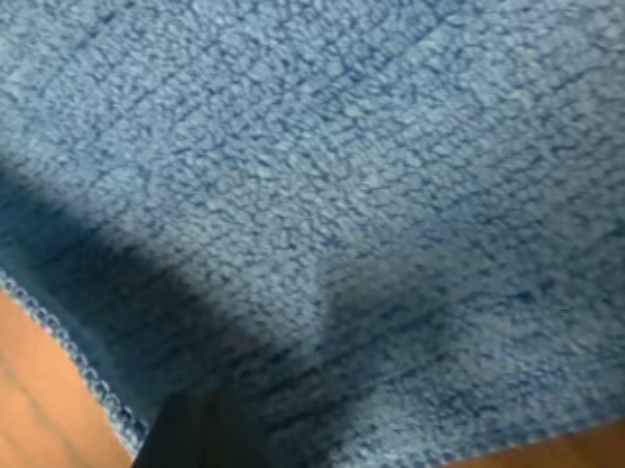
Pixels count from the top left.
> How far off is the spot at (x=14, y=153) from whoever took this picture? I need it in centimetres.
12.3 cm.
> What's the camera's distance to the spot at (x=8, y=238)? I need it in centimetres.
12.9 cm.
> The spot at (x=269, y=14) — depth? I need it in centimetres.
10.2 cm.
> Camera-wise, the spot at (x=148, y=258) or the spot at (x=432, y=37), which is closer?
The spot at (x=432, y=37).
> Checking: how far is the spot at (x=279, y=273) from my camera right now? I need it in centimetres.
11.6 cm.
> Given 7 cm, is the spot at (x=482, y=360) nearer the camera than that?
No.
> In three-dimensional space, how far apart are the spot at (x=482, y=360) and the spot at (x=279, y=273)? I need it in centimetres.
3.6 cm.
